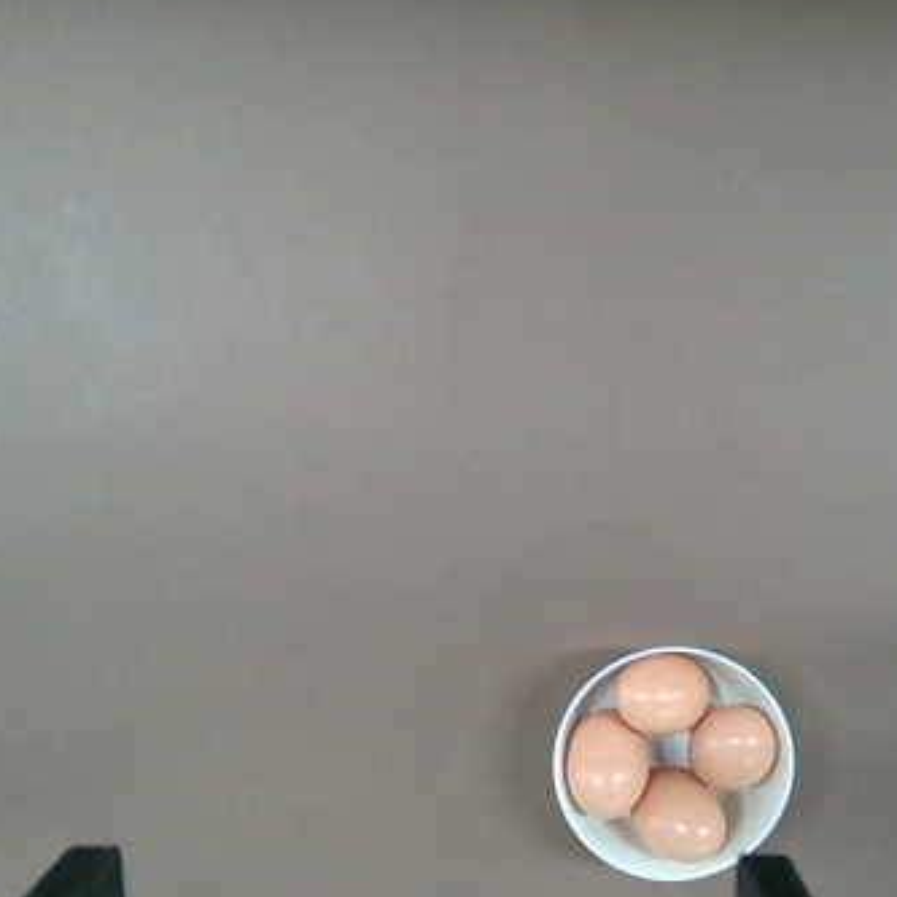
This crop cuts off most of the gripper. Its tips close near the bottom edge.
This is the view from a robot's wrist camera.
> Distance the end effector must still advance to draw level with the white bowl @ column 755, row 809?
0.346 m
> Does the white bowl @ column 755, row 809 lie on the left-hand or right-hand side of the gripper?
right
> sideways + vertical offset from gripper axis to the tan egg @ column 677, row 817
right: 0.097 m, then down: 0.135 m
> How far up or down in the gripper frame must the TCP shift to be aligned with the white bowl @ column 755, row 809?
down: 0.139 m
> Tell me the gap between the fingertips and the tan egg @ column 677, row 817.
0.369 m
